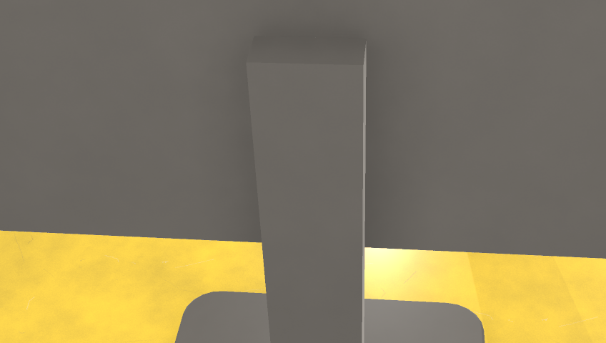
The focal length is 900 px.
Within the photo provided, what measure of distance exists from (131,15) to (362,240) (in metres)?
0.17

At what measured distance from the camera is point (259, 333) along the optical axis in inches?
25.46

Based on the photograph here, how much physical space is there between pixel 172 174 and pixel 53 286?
254mm

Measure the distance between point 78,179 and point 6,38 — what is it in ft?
0.31

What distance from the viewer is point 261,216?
1.574 ft

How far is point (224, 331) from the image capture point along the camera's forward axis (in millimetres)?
650

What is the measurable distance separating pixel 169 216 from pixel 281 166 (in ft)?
0.32

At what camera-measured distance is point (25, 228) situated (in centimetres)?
54.1

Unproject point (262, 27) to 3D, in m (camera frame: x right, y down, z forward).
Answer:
(-0.020, -0.070, 0.439)

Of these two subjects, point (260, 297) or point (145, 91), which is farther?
point (260, 297)

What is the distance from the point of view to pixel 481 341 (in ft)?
2.08

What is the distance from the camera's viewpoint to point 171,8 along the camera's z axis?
1.438ft

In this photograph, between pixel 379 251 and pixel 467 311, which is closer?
pixel 467 311

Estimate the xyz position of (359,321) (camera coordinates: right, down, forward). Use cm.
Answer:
(3.3, 8.7, 52.1)

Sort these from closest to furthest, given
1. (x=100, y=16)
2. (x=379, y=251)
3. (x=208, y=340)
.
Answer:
(x=100, y=16)
(x=208, y=340)
(x=379, y=251)

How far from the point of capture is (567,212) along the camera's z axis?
19.26 inches

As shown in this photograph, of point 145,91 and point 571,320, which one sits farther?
point 571,320

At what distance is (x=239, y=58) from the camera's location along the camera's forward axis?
0.45 m

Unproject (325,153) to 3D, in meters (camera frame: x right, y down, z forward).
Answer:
(0.011, -0.009, 0.449)

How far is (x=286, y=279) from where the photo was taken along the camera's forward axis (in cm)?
50.7

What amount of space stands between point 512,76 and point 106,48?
8.00 inches

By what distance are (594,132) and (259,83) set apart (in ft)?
0.56

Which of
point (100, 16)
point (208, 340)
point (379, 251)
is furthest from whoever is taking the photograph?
point (379, 251)
